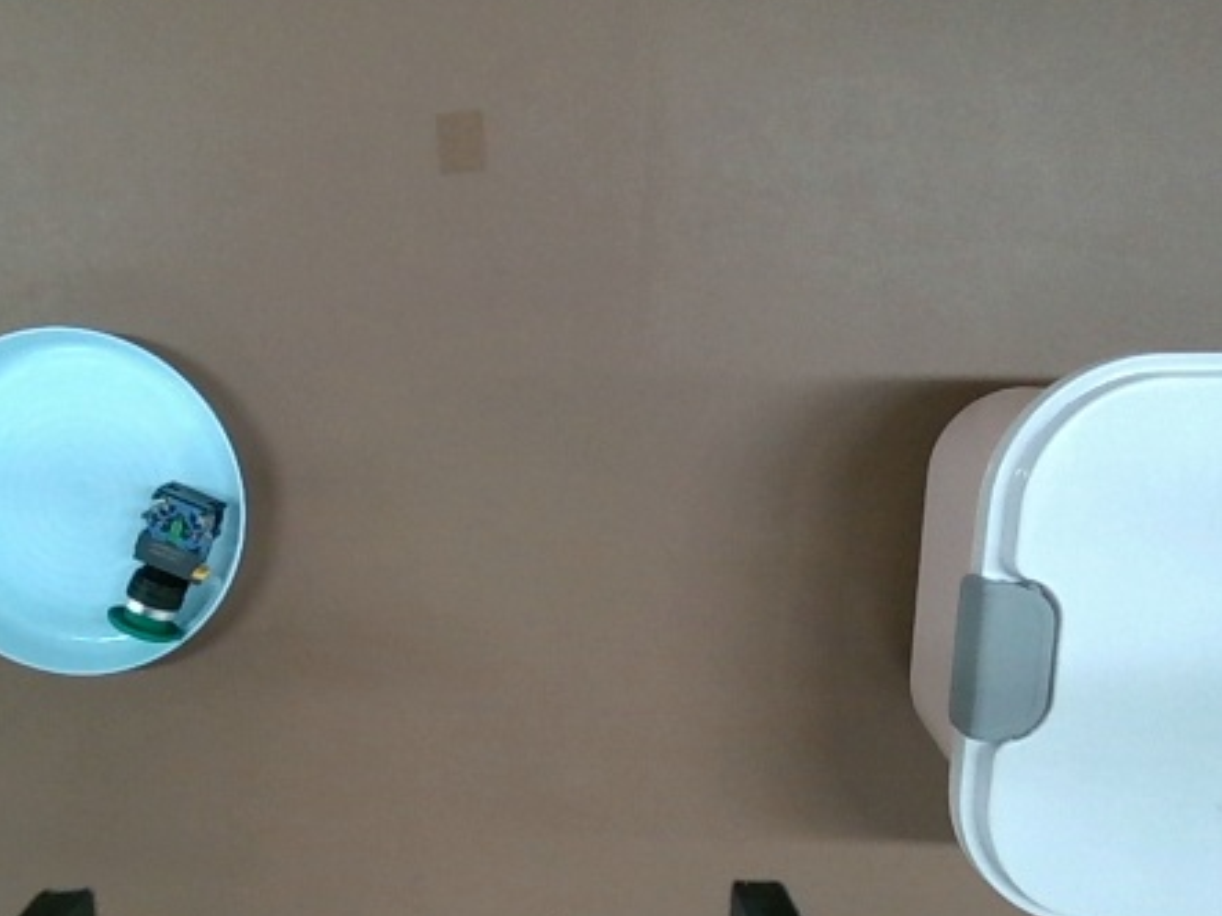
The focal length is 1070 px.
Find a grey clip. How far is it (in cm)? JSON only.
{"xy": [1005, 655], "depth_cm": 41.6}
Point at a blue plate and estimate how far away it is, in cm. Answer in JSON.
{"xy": [12, 520], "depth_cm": 58.0}
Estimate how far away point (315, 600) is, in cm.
58.5
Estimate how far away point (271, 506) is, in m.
0.576
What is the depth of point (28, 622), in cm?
58.8
